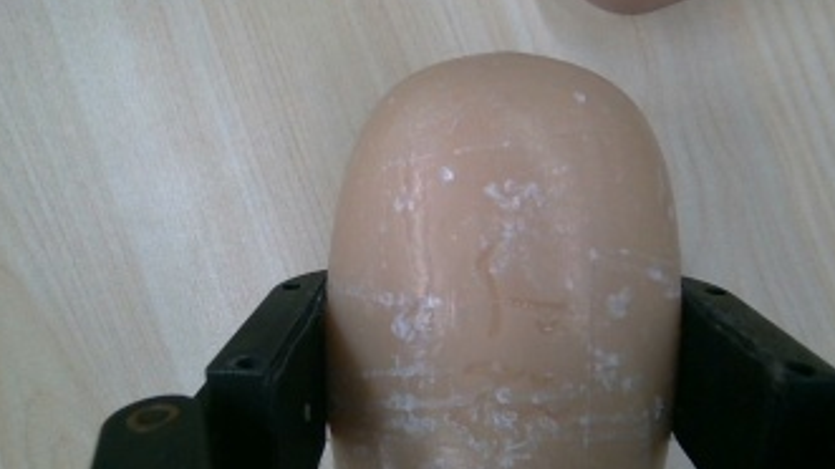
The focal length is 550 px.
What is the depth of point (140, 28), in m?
0.15
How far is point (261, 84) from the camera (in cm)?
15.2
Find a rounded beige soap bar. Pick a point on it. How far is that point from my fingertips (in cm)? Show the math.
Where the fingertips would meet: at (483, 298), depth ≈ 11.2 cm
Rounded beige soap bar: at (503, 301), depth ≈ 7.0 cm
Ahead = object depth - fingertip depth = 7.0 - 11.2 = -4.2 cm
Right of the fingertips ≈ -0.1 cm
Down from the fingertips ≈ -0.2 cm
Distance = √(ahead² + right² + down²) = √((-4.2)² + (-0.1)² + (-0.2)²) = 4.2 cm
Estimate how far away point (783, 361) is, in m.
0.07
